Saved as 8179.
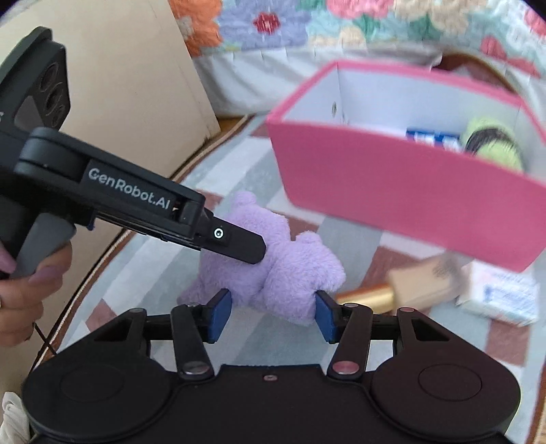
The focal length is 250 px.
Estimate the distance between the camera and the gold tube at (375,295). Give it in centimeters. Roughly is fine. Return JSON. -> {"value_cm": 19}
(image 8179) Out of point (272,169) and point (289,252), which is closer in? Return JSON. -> {"value": "point (289,252)"}
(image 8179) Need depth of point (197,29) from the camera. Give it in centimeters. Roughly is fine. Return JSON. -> {"value_cm": 35}
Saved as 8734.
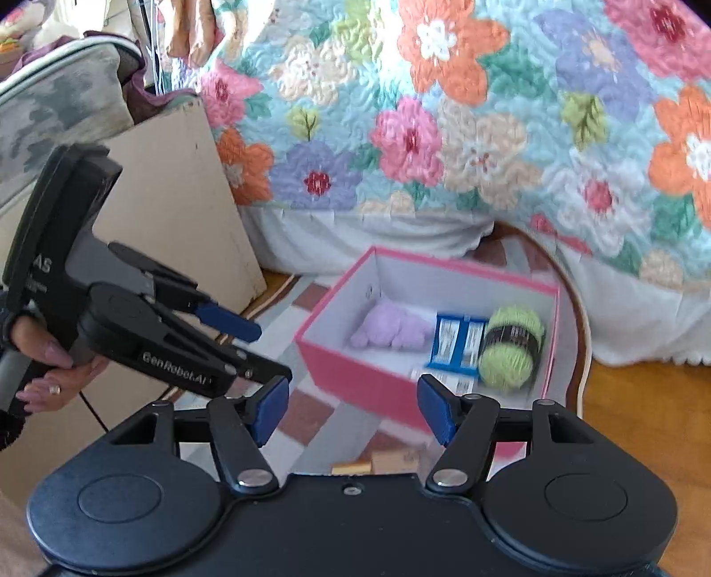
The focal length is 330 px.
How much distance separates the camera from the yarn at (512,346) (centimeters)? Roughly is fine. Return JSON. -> {"value_cm": 35}
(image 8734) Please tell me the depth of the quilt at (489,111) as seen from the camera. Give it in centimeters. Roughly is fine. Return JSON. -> {"value_cm": 31}
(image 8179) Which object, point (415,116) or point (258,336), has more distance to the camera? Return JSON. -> {"value": "point (415,116)"}
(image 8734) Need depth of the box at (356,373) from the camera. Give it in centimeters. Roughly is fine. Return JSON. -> {"value_cm": 35}
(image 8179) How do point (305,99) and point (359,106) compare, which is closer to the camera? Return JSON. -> {"value": "point (305,99)"}
